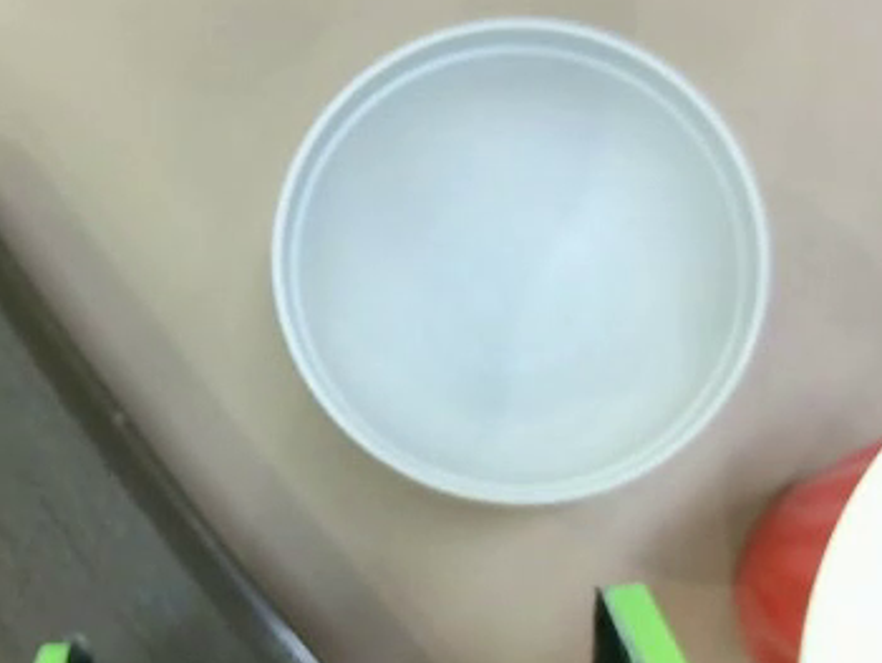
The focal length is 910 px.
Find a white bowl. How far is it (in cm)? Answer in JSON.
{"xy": [522, 263], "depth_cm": 24.2}
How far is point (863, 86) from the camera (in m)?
0.238
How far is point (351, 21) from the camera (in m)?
0.268
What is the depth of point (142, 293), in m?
0.259
